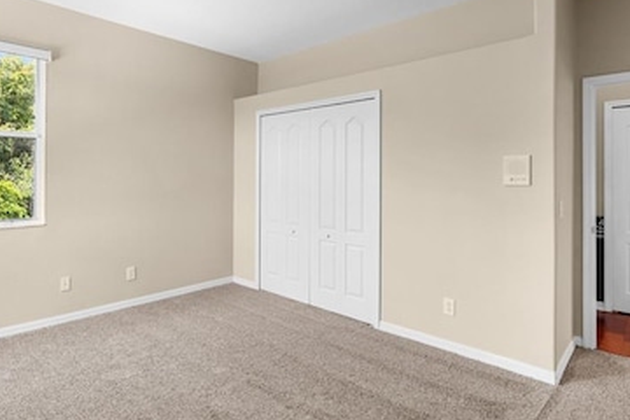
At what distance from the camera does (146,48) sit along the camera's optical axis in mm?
3900

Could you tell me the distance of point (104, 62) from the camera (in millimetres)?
3576

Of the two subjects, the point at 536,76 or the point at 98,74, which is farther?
the point at 98,74

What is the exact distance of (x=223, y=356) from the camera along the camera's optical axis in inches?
119

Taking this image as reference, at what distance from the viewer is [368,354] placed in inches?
127

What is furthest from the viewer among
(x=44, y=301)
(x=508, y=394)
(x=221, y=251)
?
(x=221, y=251)

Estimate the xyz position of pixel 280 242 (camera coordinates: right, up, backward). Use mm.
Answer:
(-398, -329, -4534)

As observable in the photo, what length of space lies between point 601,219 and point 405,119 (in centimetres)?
234

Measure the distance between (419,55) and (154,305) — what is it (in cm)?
340

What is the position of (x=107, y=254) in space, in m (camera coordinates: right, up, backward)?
(-1.93, -0.41, -3.72)

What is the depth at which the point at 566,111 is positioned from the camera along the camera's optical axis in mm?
3101

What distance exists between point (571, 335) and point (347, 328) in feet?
5.25

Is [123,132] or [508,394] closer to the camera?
[508,394]

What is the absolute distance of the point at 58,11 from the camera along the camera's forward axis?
323 centimetres

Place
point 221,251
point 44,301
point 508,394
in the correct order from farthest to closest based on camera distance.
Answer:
point 221,251, point 44,301, point 508,394

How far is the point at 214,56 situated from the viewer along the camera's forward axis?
4.62m

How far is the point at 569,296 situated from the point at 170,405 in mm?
2807

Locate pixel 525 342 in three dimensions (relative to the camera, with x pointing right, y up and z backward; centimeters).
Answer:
(132, -84, -302)

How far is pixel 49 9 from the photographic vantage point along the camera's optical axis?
3.17 metres

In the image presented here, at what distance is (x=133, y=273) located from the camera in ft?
12.9

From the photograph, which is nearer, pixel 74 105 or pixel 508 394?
pixel 508 394

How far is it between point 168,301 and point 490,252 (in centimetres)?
292

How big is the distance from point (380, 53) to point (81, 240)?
3.27 metres
